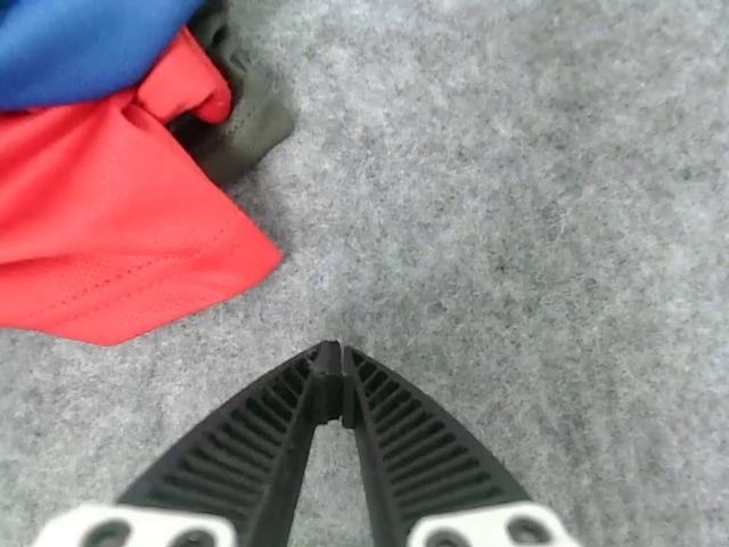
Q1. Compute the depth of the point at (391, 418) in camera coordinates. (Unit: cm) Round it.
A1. 10

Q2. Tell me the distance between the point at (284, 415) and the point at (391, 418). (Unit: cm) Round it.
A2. 2

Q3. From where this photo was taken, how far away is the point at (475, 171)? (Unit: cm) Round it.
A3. 14

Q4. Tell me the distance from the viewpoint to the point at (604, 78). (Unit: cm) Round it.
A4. 14

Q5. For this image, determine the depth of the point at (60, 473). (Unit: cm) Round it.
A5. 14

